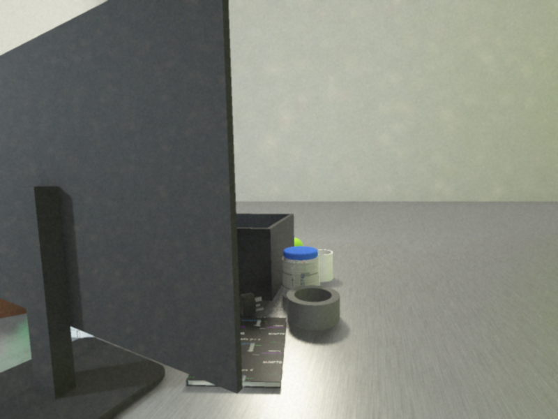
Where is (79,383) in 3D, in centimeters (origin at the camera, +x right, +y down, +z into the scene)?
(-27.3, 23.8, 41.8)

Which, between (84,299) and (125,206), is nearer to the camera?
(125,206)

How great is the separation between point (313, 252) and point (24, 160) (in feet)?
1.77

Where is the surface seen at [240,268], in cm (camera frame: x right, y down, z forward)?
(-9.2, 14.0, 72.3)

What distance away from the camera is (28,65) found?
1.289 ft

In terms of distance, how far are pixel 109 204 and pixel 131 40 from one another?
0.552ft

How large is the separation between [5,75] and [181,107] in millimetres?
348

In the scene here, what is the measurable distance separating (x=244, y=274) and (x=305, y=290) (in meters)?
0.16

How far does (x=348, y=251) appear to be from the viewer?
1179mm

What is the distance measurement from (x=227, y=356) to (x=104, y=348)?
0.35m

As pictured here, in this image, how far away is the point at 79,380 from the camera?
1.395 feet

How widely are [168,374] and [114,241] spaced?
0.24 metres

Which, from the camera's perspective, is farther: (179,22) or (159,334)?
(159,334)

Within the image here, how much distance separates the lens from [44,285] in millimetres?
374

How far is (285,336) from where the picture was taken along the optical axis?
1.801ft

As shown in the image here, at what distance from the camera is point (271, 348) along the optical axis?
49.4cm

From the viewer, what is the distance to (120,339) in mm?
351

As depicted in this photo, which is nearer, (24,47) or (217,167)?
(217,167)

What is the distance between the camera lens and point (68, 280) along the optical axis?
0.40m

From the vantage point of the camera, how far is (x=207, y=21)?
247 millimetres

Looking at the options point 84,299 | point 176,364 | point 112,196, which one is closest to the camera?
point 176,364

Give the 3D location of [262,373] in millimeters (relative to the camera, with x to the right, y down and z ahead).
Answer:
(-23, 232, 431)

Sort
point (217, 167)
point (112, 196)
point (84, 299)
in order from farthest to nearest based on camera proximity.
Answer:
point (84, 299) > point (112, 196) > point (217, 167)
